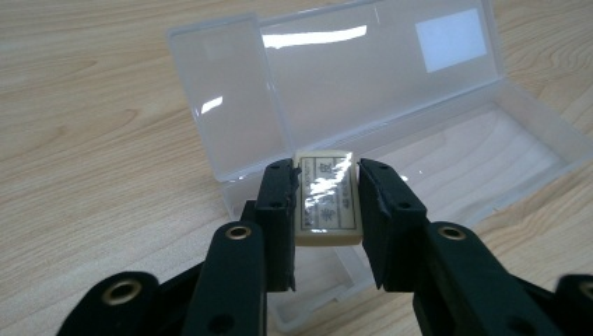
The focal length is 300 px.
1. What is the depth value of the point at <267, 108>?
15.4 cm
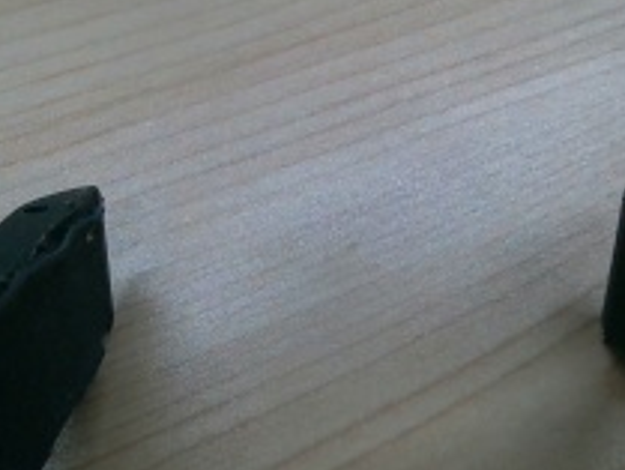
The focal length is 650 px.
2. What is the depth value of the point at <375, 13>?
13.2 cm
